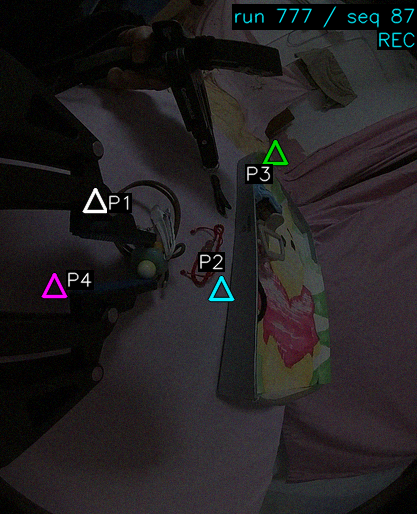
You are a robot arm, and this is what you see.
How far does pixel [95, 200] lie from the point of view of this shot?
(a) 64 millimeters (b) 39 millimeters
(a) 64 millimeters
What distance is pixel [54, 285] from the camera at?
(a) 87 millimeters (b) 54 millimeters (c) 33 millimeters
(a) 87 millimeters
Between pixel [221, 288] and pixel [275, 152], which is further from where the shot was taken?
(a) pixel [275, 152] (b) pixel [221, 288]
(a) pixel [275, 152]
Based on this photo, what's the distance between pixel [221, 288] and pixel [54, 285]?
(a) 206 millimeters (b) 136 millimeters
(b) 136 millimeters
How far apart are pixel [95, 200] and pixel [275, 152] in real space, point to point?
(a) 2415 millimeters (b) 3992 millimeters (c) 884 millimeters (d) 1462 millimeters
(a) 2415 millimeters
